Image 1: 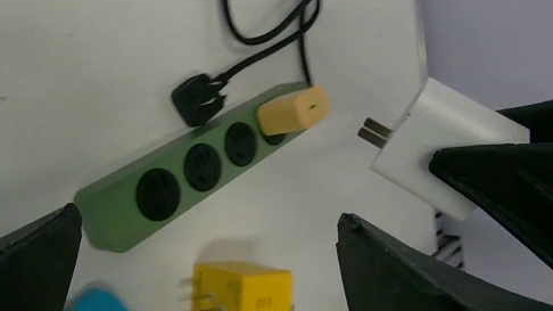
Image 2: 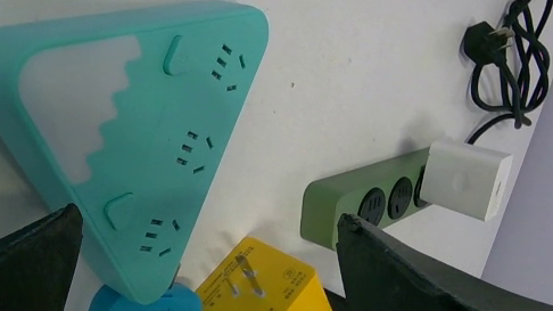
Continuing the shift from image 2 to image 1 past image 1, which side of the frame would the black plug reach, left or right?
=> left
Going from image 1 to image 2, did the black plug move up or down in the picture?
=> up
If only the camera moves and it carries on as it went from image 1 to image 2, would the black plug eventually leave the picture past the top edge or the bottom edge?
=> the top edge
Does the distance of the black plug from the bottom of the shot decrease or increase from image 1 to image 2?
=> increase
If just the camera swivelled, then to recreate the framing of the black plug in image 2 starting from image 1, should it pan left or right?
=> left
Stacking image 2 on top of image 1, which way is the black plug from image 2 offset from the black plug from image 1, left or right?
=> right
